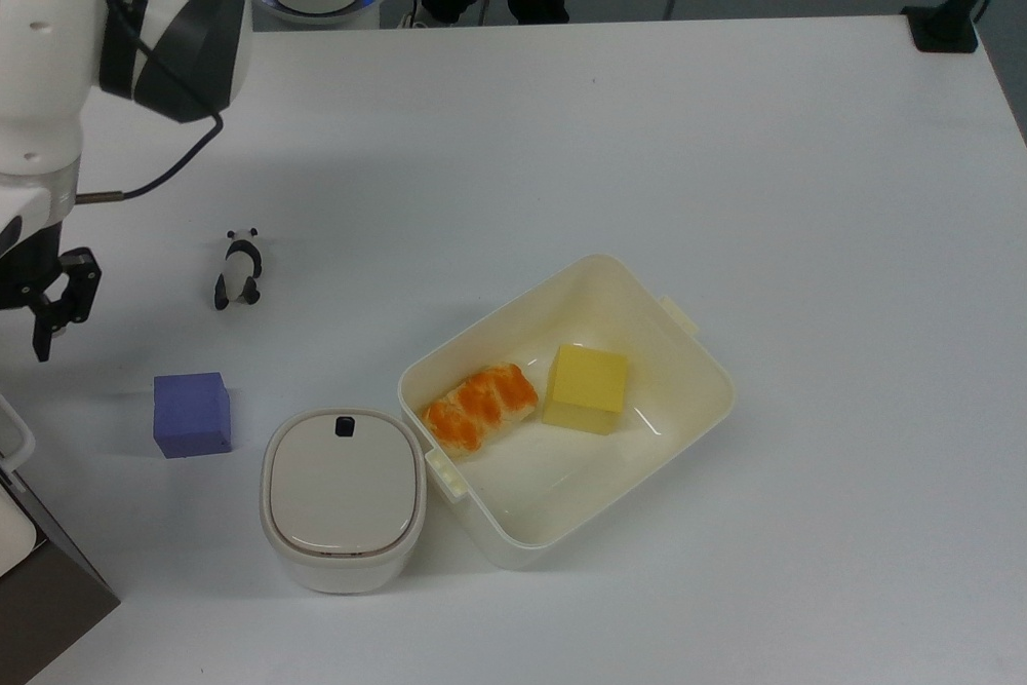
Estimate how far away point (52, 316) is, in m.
0.716
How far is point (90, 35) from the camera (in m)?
0.529
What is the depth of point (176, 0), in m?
0.579
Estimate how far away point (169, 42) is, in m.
0.581
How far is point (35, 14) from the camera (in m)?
0.490
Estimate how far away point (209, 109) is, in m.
0.627
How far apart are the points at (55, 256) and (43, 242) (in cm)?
3.0
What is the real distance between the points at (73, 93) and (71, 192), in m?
0.084
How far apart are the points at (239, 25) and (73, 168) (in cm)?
14.3
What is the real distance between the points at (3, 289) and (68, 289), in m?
0.066
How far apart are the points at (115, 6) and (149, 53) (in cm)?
3.3
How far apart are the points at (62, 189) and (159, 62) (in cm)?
10.3
